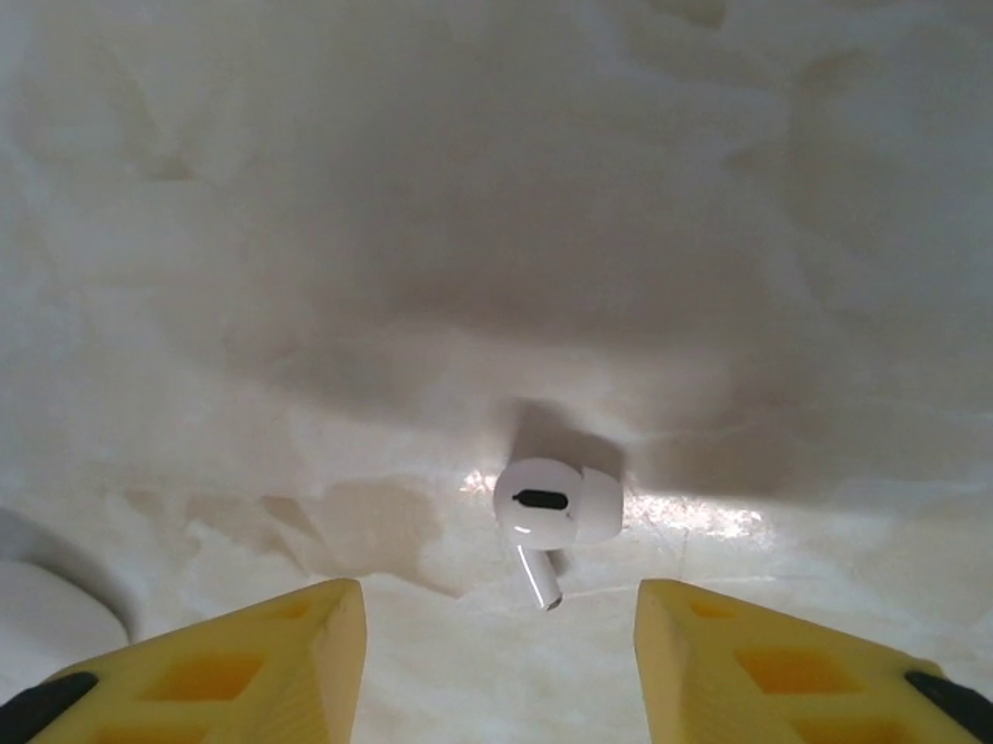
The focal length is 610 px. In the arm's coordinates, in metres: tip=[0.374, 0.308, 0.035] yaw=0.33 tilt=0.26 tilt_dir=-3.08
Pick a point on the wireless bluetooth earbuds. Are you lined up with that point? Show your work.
Wireless bluetooth earbuds: at (556, 509)
Spot straight below the gripper: (517, 559)
Offset right in the picture ≈ 0.007 m
Offset up in the picture ≈ 0.011 m
Picture right, in the arm's axes = (cos(yaw), sin(yaw)) = (cos(0.33), sin(0.33)) = (0.946, 0.324)
Picture up, in the arm's axes = (-sin(yaw), cos(yaw)) = (-0.324, 0.946)
Move = offset right * picture right + offset up * picture up = 0.007 * (0.946, 0.324) + 0.011 * (-0.324, 0.946) = (0.003, 0.013) m
Target = tip + move = (0.374, 0.308) + (0.003, 0.013) = (0.377, 0.321) m
Length of the move = sqrt(0.003^2 + 0.013^2) = 0.013 m
Lined up (within 0.02 m)? 0.013 < 0.02, so yes
